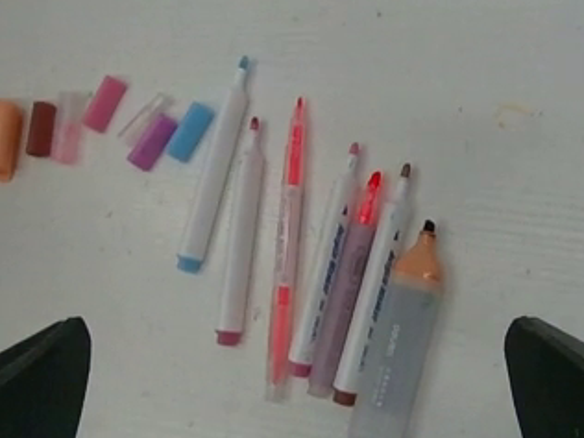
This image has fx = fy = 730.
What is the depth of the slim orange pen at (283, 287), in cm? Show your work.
Physical span ≈ 14.5 cm
Opposite edges: (275, 400), (299, 98)
Span in the image = √((299 − 275)² + (400 − 98)²) = 303 px
Distance from the camera = focal length × physical span / span in the image = 730 × 14.5 / 303 = 34.9 cm
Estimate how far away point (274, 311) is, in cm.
34.2
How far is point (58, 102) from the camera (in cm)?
41.4
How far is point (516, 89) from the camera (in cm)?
32.6
